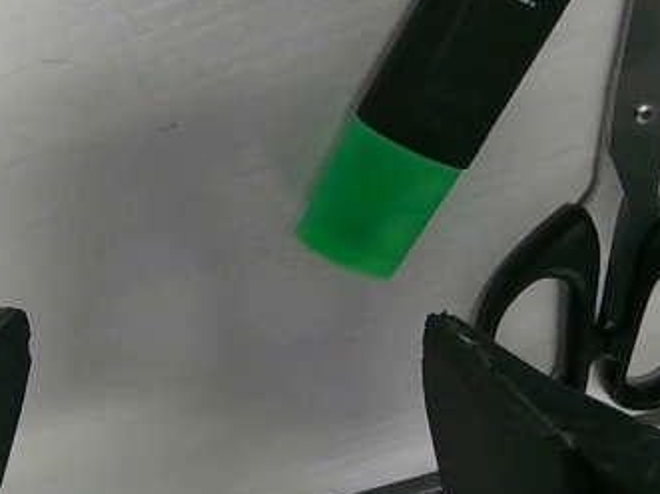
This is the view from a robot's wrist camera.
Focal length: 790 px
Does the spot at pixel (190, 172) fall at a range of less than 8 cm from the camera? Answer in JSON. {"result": false}
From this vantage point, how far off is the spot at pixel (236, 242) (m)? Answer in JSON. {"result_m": 0.188}
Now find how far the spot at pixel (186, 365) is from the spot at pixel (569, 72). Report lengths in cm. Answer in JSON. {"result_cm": 11.8}
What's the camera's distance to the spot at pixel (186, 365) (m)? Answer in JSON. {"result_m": 0.208}
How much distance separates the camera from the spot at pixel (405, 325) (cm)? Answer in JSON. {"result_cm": 20.7}
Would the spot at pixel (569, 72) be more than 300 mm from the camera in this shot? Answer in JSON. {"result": false}
